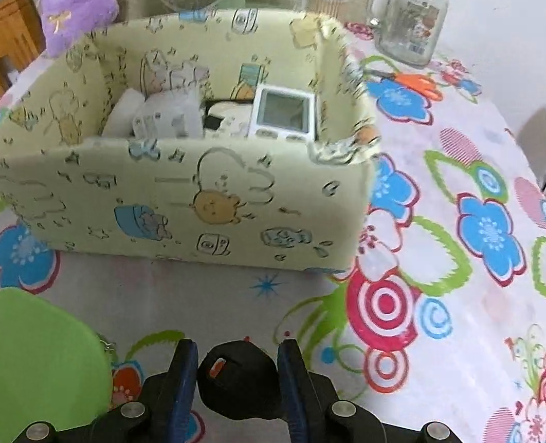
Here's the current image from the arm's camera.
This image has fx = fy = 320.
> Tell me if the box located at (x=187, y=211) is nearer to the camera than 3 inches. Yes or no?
No.
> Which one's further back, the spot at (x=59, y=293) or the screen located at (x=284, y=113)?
The screen located at (x=284, y=113).
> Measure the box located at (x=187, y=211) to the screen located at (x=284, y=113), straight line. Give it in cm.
Approx. 11.5 centimetres.
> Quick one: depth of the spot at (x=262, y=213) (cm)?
Approx. 13.3 centimetres.
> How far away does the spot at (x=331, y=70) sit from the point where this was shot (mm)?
Approx. 179 millimetres.
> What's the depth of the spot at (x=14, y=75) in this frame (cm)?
Approx. 44.9 centimetres.
